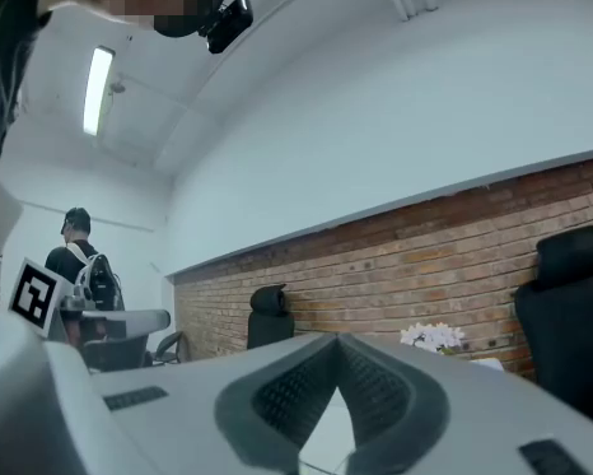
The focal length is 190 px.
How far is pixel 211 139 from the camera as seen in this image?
2.432 metres

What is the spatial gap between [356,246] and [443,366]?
0.910 meters

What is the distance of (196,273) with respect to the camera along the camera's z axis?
2.259 metres

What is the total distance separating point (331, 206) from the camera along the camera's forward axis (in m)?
0.905

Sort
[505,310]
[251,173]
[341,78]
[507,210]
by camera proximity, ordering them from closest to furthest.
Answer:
[505,310] → [507,210] → [341,78] → [251,173]

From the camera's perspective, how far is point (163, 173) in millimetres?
3424

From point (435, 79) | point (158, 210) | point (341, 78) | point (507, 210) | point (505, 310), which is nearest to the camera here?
point (505, 310)

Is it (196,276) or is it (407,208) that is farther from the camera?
(196,276)

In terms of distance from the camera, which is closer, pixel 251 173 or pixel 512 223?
pixel 512 223

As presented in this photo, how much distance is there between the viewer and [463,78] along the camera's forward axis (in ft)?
1.699

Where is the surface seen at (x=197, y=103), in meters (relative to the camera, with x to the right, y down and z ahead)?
(-1.303, -1.646, 2.066)

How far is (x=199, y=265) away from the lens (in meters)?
1.976

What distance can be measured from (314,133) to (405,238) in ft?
2.702

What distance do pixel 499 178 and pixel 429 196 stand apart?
29.8 centimetres

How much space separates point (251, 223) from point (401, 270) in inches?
39.45

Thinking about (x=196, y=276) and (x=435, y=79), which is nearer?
(x=435, y=79)

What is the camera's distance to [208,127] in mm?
2444

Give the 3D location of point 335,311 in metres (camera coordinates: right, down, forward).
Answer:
(0.194, 0.388, 0.946)

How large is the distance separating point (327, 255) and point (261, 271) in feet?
1.908

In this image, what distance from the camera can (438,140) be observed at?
0.596 metres

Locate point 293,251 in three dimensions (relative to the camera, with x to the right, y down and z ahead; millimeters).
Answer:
(-21, 89, 1220)

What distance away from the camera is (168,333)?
2600mm

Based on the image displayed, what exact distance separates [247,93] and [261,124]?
2.784 feet
